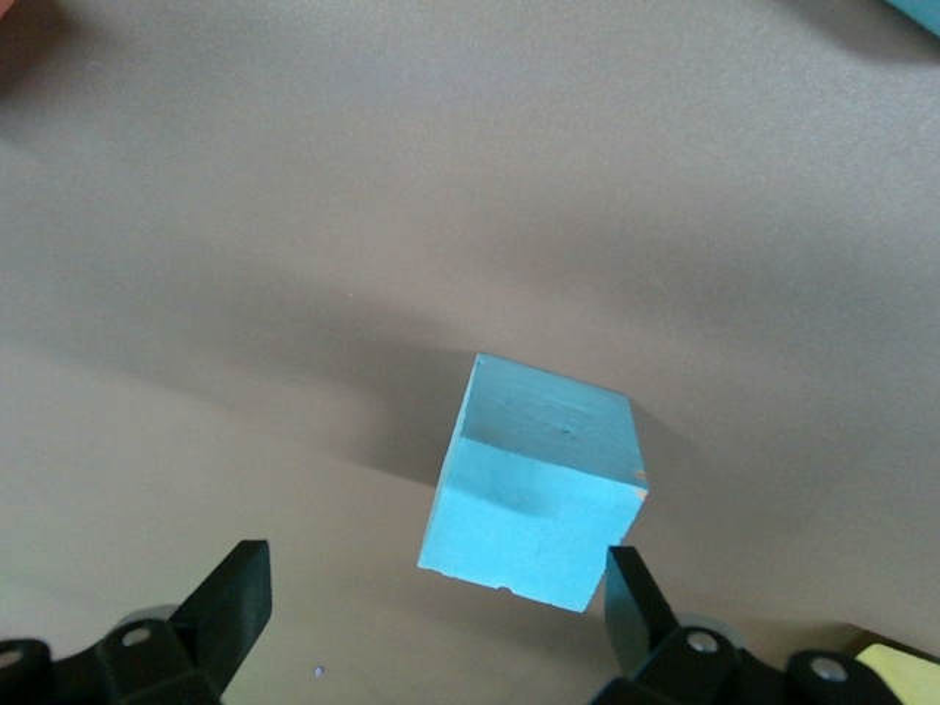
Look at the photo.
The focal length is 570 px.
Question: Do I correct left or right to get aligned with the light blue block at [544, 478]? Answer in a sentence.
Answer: With the gripper as reference, the light blue block at [544, 478] sits to the right.

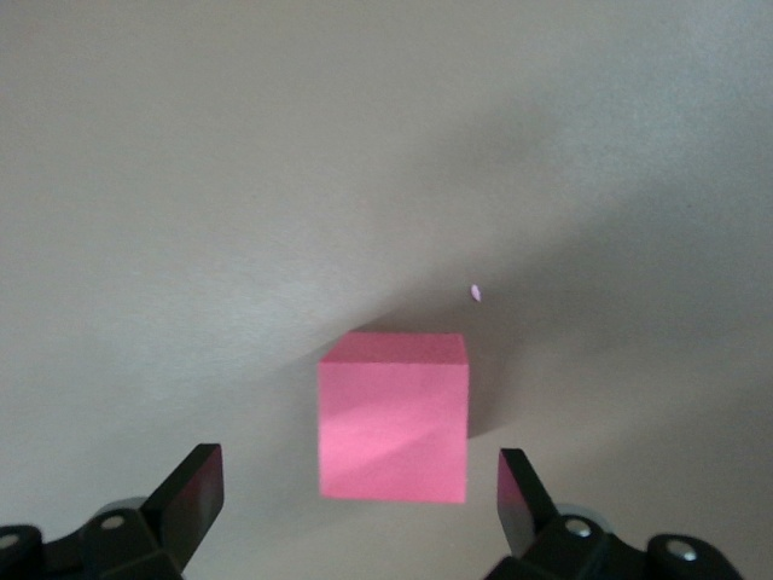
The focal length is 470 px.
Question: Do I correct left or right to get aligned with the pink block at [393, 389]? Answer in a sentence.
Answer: With the gripper as reference, the pink block at [393, 389] sits to the right.

